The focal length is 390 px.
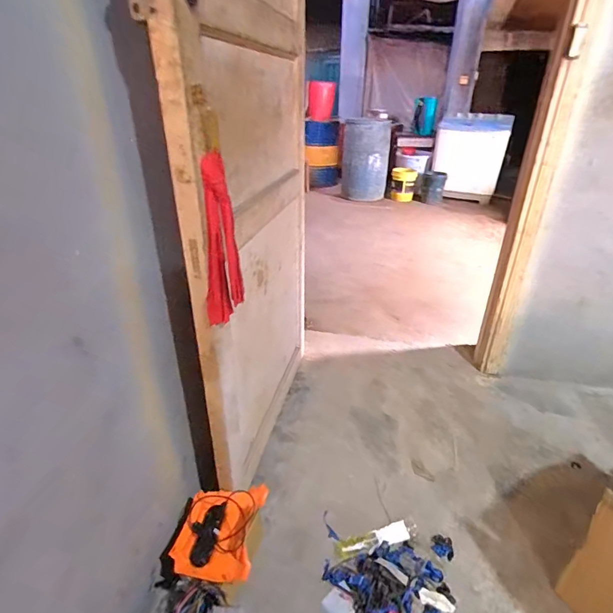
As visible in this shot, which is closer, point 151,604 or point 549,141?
point 151,604

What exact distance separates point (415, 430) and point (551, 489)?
43.7 cm

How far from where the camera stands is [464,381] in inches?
63.20

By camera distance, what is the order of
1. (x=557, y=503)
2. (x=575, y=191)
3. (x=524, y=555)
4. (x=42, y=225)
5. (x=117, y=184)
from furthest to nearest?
(x=575, y=191) > (x=557, y=503) > (x=524, y=555) > (x=117, y=184) > (x=42, y=225)

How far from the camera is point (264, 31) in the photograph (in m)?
0.94

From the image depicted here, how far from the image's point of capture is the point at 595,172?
50.23 inches

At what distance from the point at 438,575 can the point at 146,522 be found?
726mm

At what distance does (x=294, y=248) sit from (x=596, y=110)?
1.03 metres

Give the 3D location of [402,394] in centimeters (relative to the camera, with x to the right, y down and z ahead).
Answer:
(37.7, 34.5, 153.9)

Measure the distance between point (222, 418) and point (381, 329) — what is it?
1.50 meters

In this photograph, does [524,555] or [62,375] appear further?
[524,555]

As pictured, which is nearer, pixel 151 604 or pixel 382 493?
pixel 151 604

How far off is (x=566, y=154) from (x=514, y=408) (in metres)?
0.88

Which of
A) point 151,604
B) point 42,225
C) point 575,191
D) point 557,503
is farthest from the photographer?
point 575,191

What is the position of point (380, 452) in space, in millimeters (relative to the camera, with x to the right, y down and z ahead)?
(248, 489, 1307)

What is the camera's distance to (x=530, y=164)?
1314 millimetres

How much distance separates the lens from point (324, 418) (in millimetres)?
1406

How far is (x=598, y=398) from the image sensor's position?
1.58 meters

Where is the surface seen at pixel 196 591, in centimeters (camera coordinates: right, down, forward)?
(-22.6, 58.4, 80.1)

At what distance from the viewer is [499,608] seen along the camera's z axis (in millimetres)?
929

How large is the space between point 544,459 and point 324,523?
764 mm

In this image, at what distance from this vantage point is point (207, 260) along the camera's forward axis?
2.523ft

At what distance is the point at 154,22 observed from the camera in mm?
588
